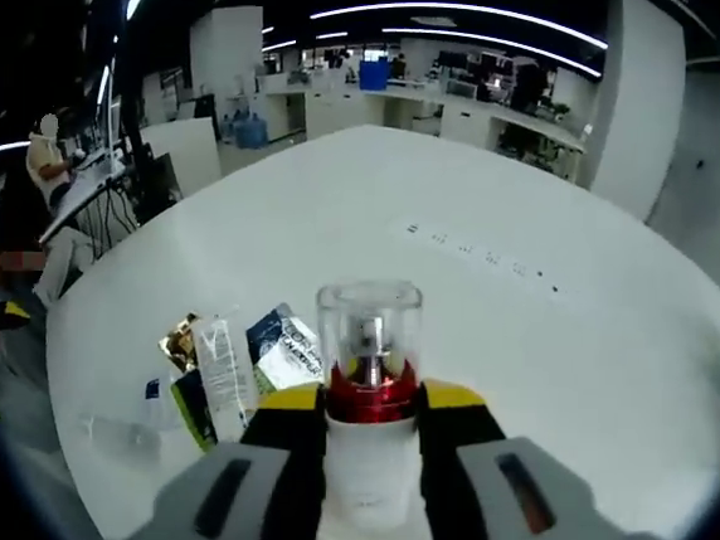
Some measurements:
Measured from the camera, the spot at (271, 207) is forty-four centimetres away.
The camera sees the spot at (541, 404) at a depth of eighteen centimetres.
Of the spot at (252, 262) and the spot at (485, 306), the one nearer the lens is the spot at (485, 306).
The z-distance from the camera to the spot at (509, 374) is twenty-one centimetres.
The 3D distance between the spot at (252, 262) and the spot at (385, 276) comes to eighteen centimetres.
In camera coordinates, the spot at (385, 276) has a depth of thirty-one centimetres.
Straight-line distance, the spot at (509, 374) to the spot at (541, 404): five centimetres.
The distance between the lens and the spot at (215, 74) is two hundred eighty-six centimetres.
